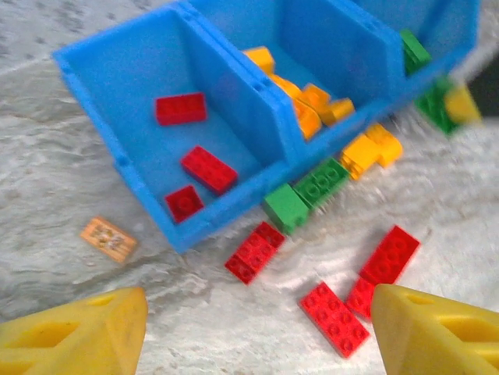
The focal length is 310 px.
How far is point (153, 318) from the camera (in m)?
0.304
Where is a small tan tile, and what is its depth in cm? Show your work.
Pixel: (107, 240)
Opposite edges: (101, 251), (117, 227)
Span in the image = √((117 − 101)² + (251 − 227)²) = 29 px
Real span ≈ 2.9 cm
Distance from the camera = focal length × real span / span in the image = 310 × 2.9 / 29 = 31.0 cm
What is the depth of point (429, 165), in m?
0.383
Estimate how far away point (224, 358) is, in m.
0.287
